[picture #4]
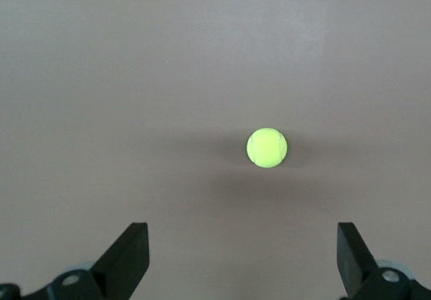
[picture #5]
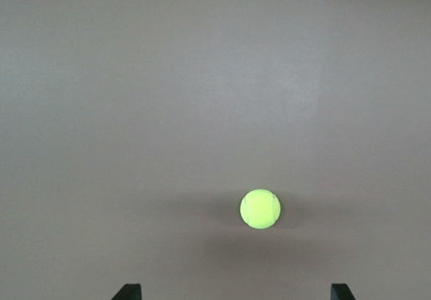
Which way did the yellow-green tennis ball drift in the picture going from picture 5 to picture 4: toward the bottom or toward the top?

toward the top

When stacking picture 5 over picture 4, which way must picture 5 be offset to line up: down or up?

up

